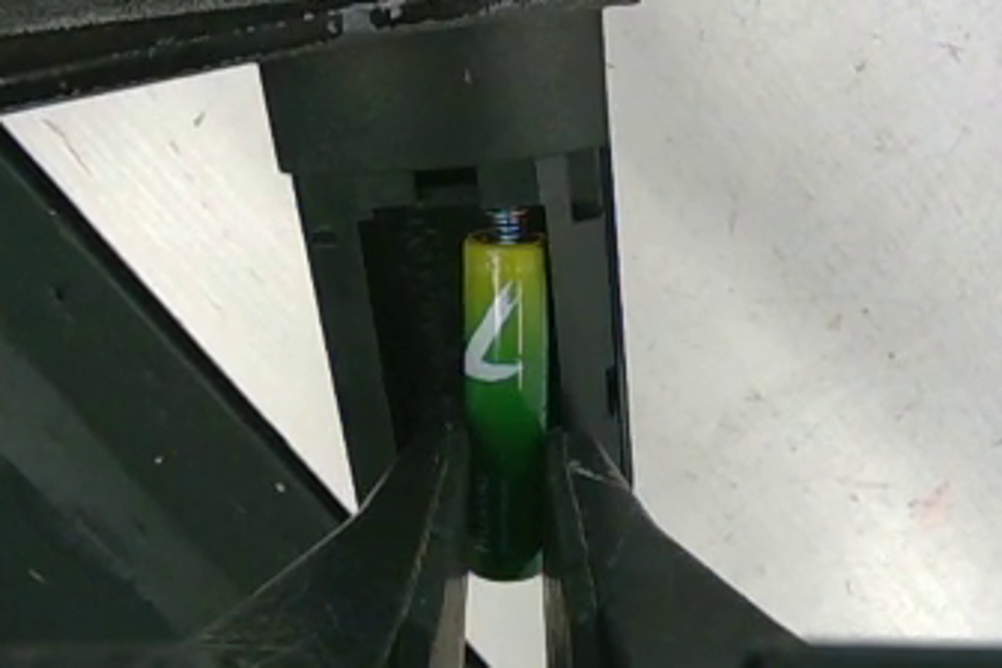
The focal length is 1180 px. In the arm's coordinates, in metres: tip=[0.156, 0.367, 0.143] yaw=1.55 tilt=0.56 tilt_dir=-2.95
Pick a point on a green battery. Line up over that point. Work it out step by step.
Green battery: pixel (505, 260)
Spot straight below the gripper: (589, 198)
Gap right in the picture ≈ 0.000 m
Gap up in the picture ≈ 0.026 m, ignoring height (the point only appears below the landing spot because of the viewpoint)
Picture right, in the arm's axes = (cos(yaw), sin(yaw)) = (cos(1.55), sin(1.55)) = (0.021, 1.000)
Picture up, in the arm's axes = (-sin(yaw), cos(yaw)) = (-1.000, 0.021)
Move = gap right · picture right + gap up · picture up = 0.000 · (0.021, 1.000) + 0.026 · (-1.000, 0.021) = (-0.026, 0.001) m
Goal = tip + move = (0.156, 0.367) + (-0.026, 0.001) = (0.130, 0.368) m
Distance to move = √((-0.026)² + 0.001²) = 0.026 m
Lined up already (within 0.02 m)? 0.026 ≥ 0.02, so no
